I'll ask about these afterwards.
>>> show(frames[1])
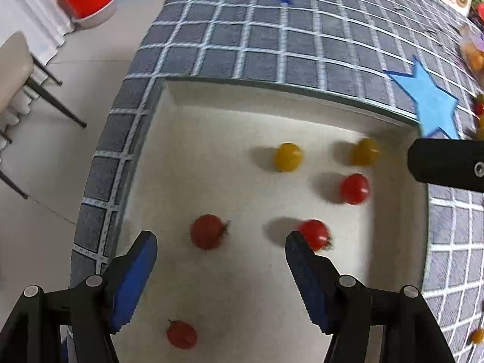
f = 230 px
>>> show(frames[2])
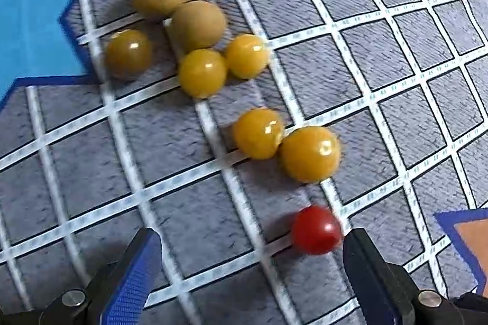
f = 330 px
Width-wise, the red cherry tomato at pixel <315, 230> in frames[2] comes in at 0.8 inches.
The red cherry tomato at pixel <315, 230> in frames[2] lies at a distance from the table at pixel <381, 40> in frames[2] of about 4.2 inches.
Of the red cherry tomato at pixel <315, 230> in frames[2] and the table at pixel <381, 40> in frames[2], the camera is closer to the red cherry tomato.
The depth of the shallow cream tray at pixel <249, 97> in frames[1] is 6.5 inches.
